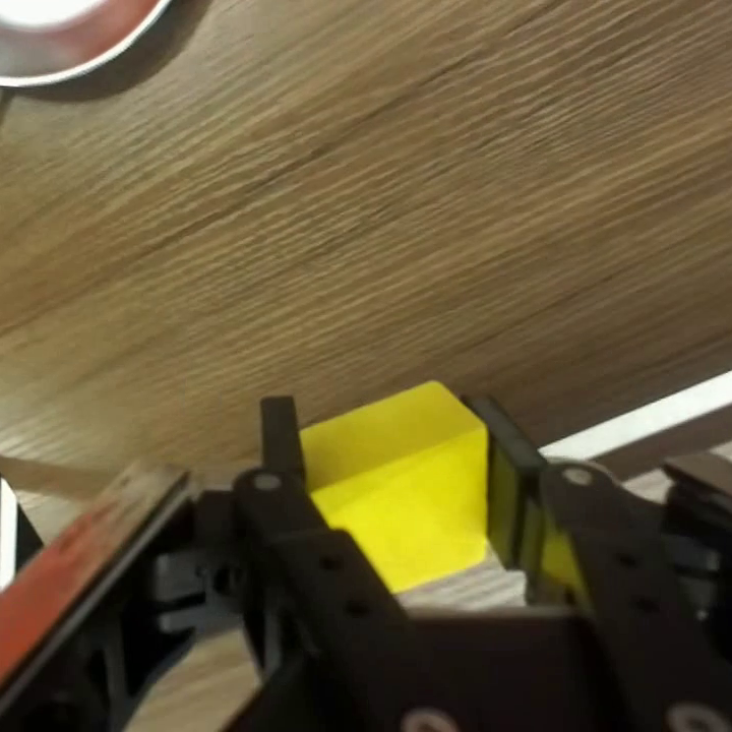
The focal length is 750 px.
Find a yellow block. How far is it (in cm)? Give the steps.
Location: (397, 455)
Edge pixels: (376, 403), (441, 577)
Span in pixels = √((441 - 376)² + (577 - 403)²) = 186 px
Real span ≈ 3.9 cm
Depth = focal length · real span / span in pixels = 750 · 3.9 / 186 = 15.7 cm
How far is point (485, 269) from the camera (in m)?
0.294
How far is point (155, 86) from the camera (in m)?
0.288
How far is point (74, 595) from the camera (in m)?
0.097
